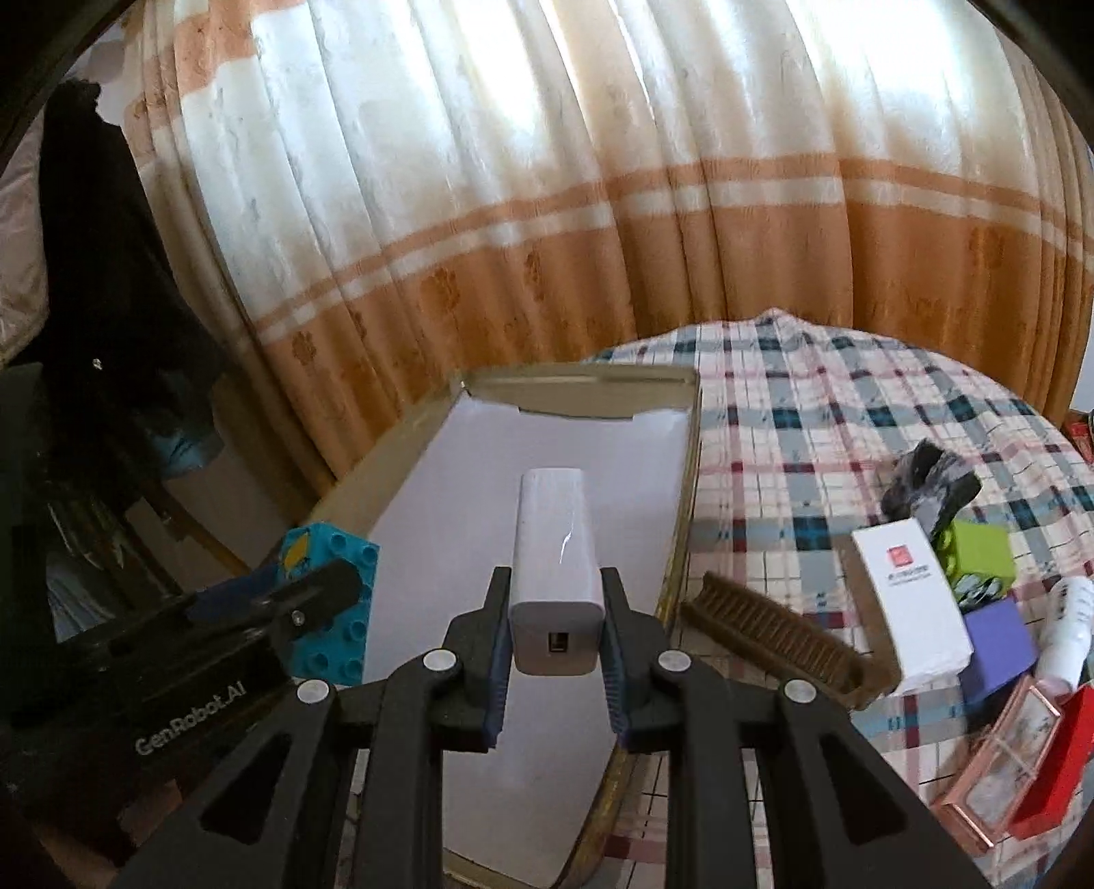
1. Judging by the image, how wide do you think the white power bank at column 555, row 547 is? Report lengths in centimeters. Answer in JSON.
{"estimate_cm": 2.1}
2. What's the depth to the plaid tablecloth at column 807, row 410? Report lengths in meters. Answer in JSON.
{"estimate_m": 0.266}
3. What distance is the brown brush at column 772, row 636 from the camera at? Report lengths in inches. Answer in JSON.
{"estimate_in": 5.7}
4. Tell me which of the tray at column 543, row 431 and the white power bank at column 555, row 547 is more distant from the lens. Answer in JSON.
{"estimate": "tray"}
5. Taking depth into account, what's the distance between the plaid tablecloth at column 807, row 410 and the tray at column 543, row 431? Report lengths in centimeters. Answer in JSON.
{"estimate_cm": 19.8}
